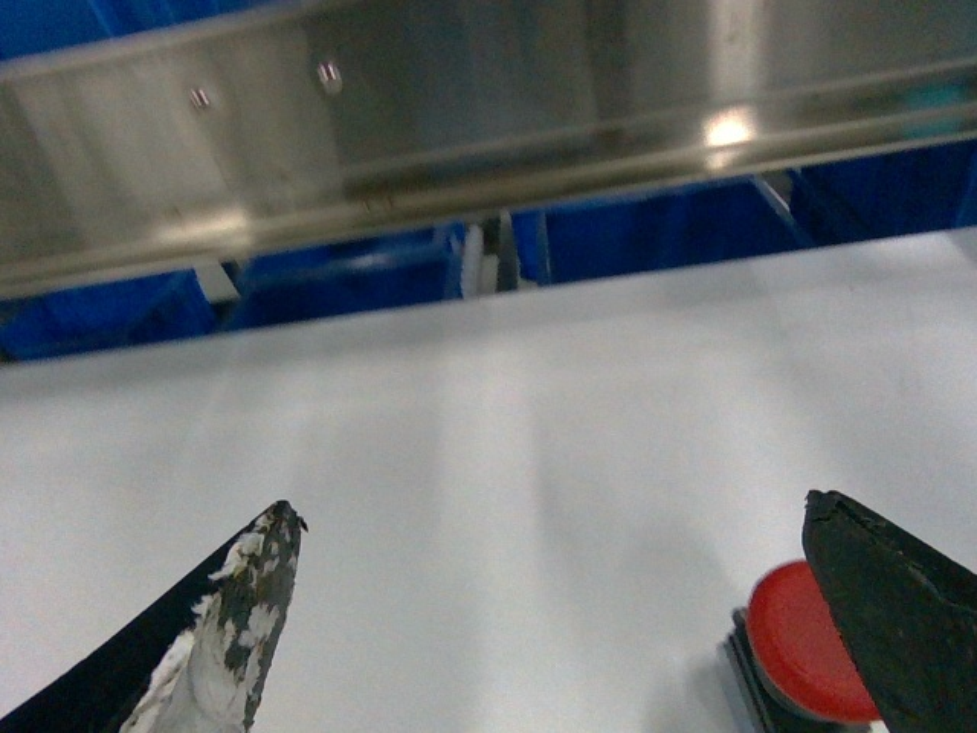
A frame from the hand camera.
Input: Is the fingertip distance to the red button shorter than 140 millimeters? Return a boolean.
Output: true
